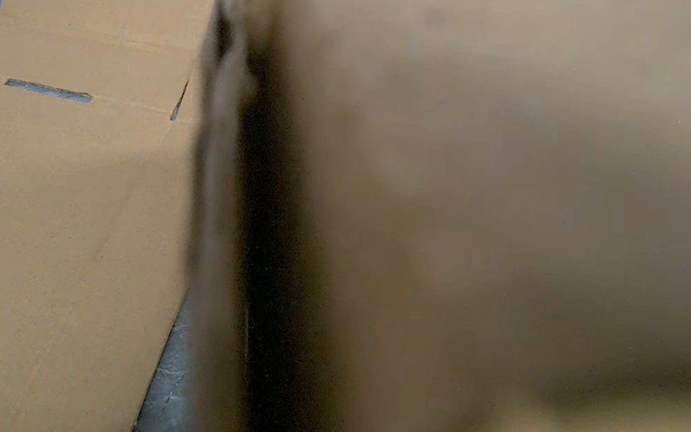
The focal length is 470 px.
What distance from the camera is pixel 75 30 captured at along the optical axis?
0.906 feet

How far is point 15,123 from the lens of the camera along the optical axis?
22.4 cm

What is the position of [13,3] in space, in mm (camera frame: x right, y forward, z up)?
(-231, 276, 138)

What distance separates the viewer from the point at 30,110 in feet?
0.757

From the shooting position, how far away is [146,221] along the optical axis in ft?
0.668

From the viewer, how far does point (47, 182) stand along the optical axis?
8.09 inches

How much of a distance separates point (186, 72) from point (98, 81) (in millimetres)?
54

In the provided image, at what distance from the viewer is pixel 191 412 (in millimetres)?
160

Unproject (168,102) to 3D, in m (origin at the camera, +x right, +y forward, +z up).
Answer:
(-0.103, 0.251, 0.062)

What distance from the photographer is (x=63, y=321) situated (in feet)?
0.556

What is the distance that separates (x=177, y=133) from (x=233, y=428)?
0.146 metres

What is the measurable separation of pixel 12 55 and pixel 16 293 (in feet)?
0.550

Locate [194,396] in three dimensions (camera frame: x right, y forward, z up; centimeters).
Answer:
(-5.5, 16.5, -6.1)

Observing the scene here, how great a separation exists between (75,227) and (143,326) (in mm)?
60

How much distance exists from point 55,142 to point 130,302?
4.14 inches

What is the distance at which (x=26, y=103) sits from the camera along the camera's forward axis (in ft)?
0.764

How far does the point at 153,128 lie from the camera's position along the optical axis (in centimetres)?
23.8
